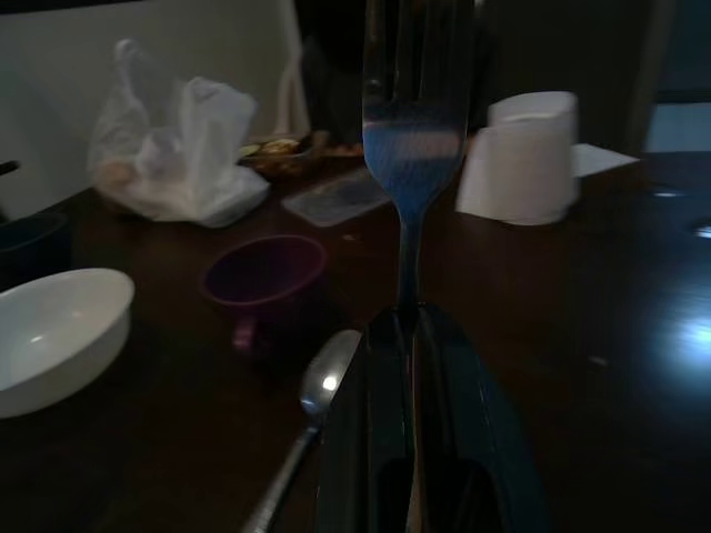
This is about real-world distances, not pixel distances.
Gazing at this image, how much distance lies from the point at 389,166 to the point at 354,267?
13.45 inches

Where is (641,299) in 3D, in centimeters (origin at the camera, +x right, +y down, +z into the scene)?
(21.7, 2.7, 33.9)

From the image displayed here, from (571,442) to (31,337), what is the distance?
424mm

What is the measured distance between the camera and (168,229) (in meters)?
0.59

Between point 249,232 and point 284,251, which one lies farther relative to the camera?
point 249,232

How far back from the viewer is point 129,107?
2.035 feet

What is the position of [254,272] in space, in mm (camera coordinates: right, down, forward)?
(-82, 8, 377)

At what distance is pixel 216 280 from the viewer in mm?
348

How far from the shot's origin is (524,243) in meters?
0.43

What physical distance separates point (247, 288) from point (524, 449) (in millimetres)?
325

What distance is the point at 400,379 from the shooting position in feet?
0.25

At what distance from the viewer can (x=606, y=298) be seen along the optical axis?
1.139ft

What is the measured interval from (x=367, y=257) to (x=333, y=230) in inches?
3.11

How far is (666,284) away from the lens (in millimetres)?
350

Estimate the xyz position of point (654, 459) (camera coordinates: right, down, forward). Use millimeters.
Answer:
(154, 100, 231)

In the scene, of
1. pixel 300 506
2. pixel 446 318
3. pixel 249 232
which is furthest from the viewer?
pixel 249 232

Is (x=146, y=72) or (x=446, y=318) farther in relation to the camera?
(x=146, y=72)

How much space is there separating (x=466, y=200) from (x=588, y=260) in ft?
0.49

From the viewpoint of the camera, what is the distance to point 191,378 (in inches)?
13.28

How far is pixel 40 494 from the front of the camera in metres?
0.27

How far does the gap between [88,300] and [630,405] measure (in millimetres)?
424

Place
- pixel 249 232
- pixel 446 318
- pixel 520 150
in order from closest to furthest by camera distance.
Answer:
pixel 446 318 → pixel 520 150 → pixel 249 232

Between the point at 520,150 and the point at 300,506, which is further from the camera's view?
the point at 520,150
